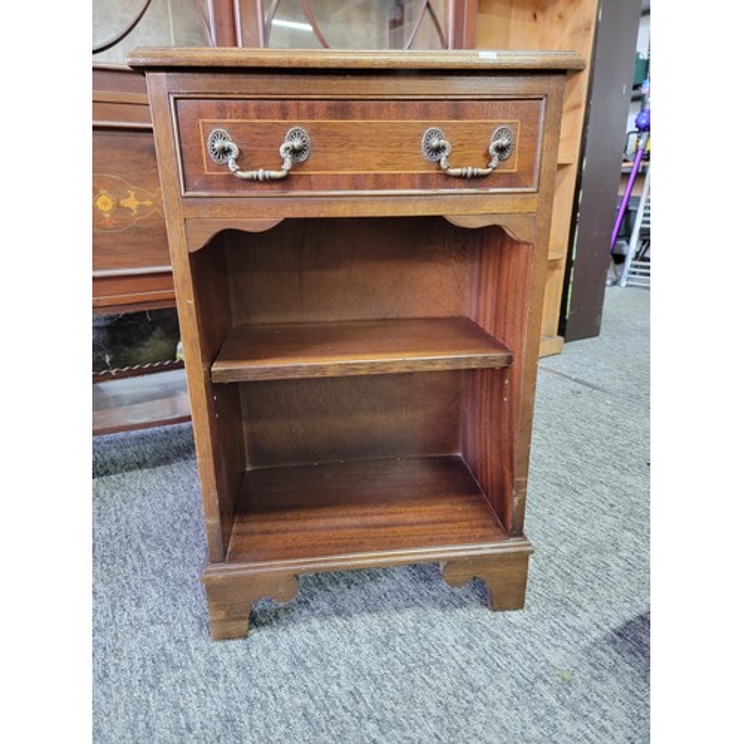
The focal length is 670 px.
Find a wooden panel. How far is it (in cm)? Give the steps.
Pixel: (354, 60)
Edge pixels: (127, 55), (582, 60)
Size in pixels = sqrt((582 - 127)**2 + (60 - 55)**2) = 455 px
Actual size ~ 48.5 cm
Depth = focal length * actual size / size in pixels = 670 * 48.5 / 455 = 71.4 cm
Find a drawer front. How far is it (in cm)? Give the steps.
Pixel: (357, 143)
Edge pixels: (179, 146), (539, 143)
Size in pixels = sqrt((539 - 179)**2 + (146 - 143)**2) = 360 px
Actual size ~ 40.5 cm
Depth = focal length * actual size / size in pixels = 670 * 40.5 / 360 = 75.4 cm
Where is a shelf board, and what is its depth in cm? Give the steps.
Pixel: (354, 350)
Edge pixels: (217, 356), (500, 344)
Size in pixels = sqrt((500 - 217)**2 + (356 - 344)**2) = 283 px
Actual size ~ 37.5 cm
Depth = focal length * actual size / size in pixels = 670 * 37.5 / 283 = 88.8 cm
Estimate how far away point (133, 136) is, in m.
1.093
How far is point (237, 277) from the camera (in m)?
1.000
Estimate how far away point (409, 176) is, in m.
0.770
